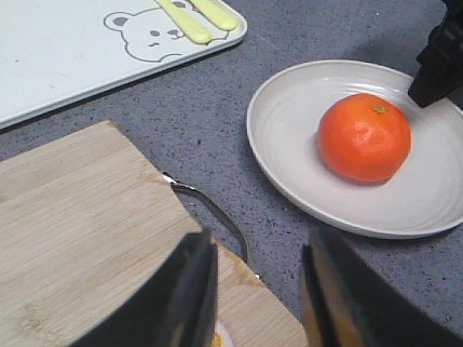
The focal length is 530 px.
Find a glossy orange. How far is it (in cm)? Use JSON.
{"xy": [363, 134], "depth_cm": 39.2}
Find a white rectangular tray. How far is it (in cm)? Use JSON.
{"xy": [37, 26], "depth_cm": 51.2}
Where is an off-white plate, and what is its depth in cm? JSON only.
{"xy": [439, 186], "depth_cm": 43.1}
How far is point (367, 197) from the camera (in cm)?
41.4
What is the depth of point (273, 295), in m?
0.324
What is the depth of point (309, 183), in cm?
41.7
